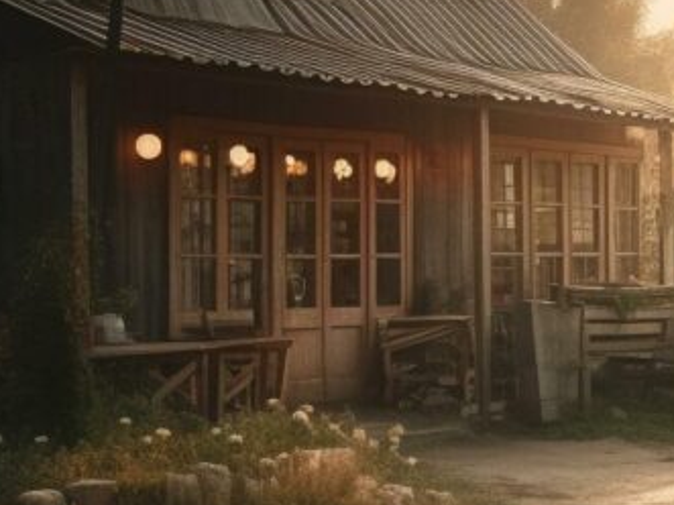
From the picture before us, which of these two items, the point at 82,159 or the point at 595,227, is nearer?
the point at 82,159

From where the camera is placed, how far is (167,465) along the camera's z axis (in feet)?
32.6

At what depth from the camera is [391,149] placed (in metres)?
17.1

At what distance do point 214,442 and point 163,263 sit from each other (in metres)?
4.73

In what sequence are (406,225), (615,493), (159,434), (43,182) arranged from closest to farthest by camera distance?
(159,434)
(615,493)
(43,182)
(406,225)

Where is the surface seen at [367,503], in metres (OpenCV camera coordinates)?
(0.18, 1.43, 9.70)

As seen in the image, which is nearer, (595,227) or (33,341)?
(33,341)

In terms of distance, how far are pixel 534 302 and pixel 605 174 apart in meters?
4.34

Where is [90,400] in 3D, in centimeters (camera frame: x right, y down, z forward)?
(-159, 97, 1148)

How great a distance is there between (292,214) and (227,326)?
4.55 feet

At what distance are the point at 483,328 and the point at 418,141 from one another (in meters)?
2.71

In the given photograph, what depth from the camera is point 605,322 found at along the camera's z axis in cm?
1681

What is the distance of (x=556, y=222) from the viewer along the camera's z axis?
751 inches

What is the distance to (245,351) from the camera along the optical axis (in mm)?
14683

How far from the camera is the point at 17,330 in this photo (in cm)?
1155

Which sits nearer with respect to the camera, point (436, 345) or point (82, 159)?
point (82, 159)

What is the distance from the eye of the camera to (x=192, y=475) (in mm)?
9337

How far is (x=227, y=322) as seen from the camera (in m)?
15.5

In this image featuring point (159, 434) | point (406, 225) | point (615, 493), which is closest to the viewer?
point (159, 434)

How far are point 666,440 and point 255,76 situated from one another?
4.91 m

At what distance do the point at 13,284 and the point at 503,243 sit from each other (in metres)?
5.94

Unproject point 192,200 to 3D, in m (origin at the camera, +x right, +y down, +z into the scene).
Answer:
(-1.27, -0.47, 15.45)

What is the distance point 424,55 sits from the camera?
18.6m
